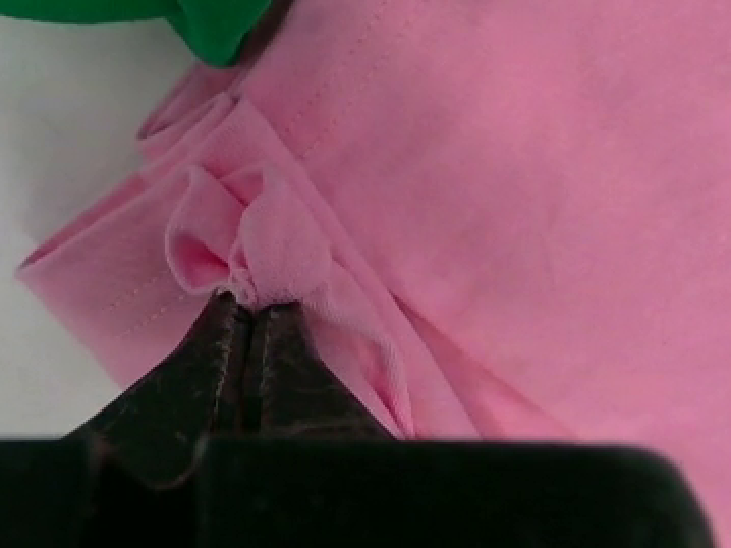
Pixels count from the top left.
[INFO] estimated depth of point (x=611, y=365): 18 cm
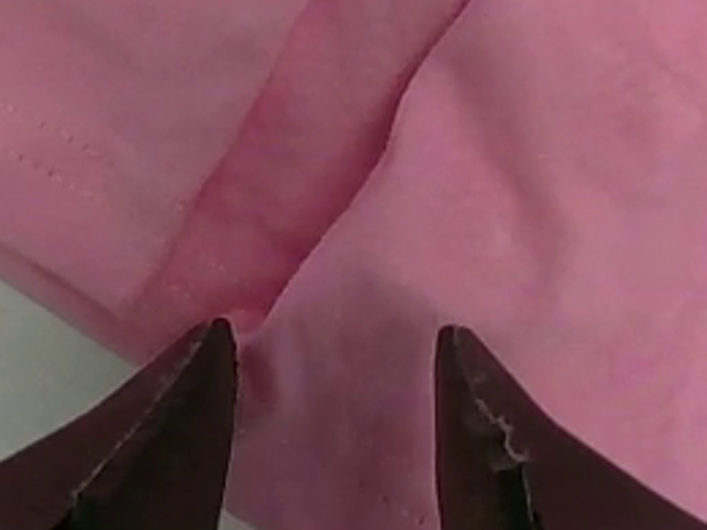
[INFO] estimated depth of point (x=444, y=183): 17 cm
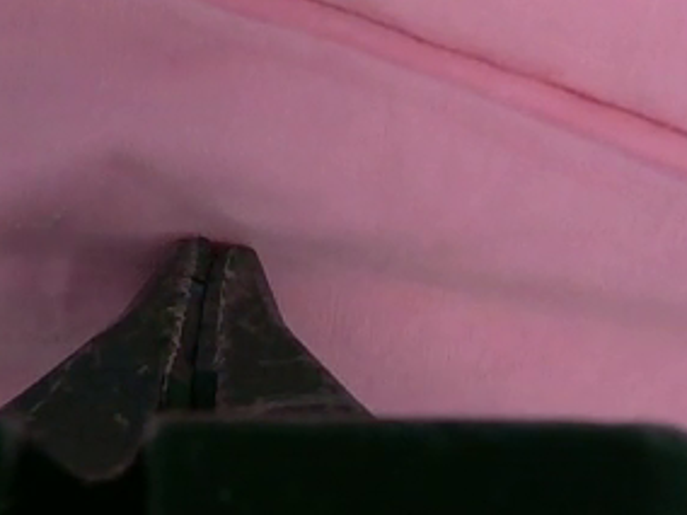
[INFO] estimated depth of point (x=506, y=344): 15 cm
